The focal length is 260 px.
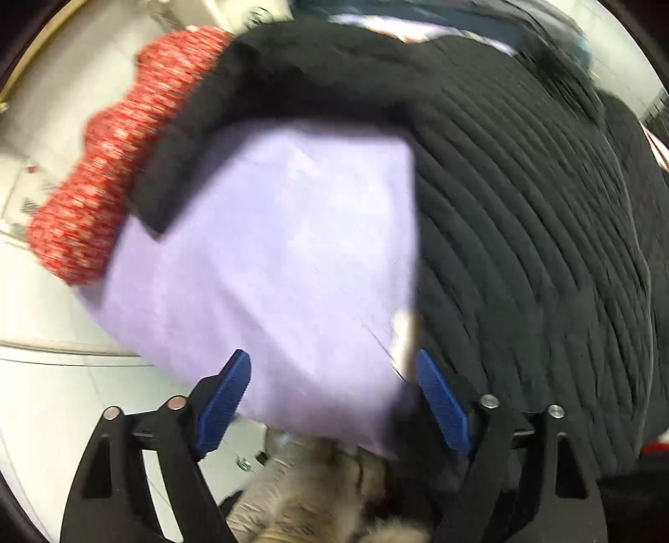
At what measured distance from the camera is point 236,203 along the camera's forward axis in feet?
0.875

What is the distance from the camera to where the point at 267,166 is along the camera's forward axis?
26.8 centimetres

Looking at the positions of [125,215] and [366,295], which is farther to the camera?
[125,215]

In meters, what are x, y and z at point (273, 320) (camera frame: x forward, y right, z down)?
(0.223, -0.054, 0.037)

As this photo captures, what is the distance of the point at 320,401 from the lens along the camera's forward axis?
197 millimetres

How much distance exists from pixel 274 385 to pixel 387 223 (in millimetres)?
175

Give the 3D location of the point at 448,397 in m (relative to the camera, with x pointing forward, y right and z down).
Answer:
(0.076, 0.040, 0.041)

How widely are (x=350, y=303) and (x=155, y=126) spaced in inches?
14.12

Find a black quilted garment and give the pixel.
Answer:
(522, 217)

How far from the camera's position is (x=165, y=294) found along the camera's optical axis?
0.842ft

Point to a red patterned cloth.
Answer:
(104,166)

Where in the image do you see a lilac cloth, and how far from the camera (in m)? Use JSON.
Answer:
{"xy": [272, 259], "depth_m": 0.242}

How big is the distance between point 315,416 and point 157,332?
0.206 metres

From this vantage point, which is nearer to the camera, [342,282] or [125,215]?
[342,282]

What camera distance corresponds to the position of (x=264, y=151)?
0.893 feet

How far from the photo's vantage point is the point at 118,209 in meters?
0.277

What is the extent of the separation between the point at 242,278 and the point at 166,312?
0.111 meters

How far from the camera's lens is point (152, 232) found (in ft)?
0.928

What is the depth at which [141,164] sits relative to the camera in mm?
258
